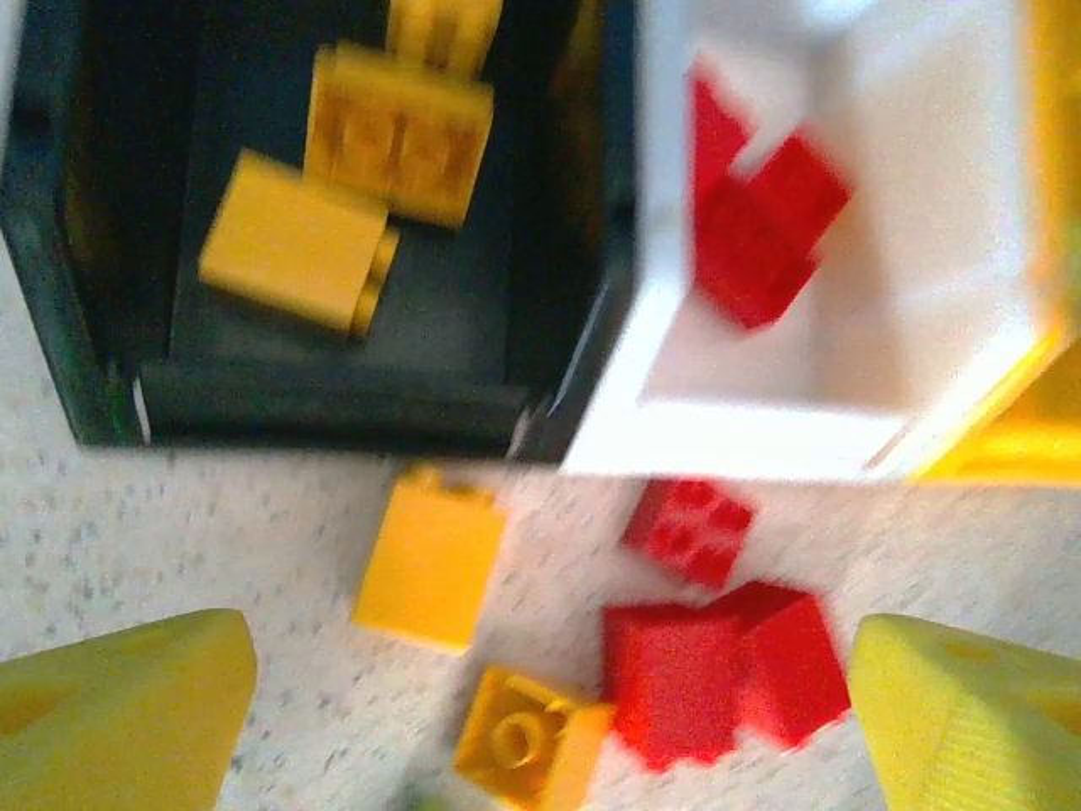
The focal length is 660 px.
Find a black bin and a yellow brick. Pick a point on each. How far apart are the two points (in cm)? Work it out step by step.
Black bin: at (141, 93), depth ≈ 14.8 cm
Yellow brick: at (531, 735), depth ≈ 18.5 cm
Gap in the image plane ≈ 18.7 cm
Depth gap = 18.5 - 14.8 = 3.7 cm
Total distance = √(gap in the image plane² + depth gap²) = √(18.7² + 3.7²) = 19.1 cm
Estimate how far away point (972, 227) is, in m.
0.193
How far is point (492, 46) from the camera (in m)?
0.218
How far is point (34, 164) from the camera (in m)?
0.112
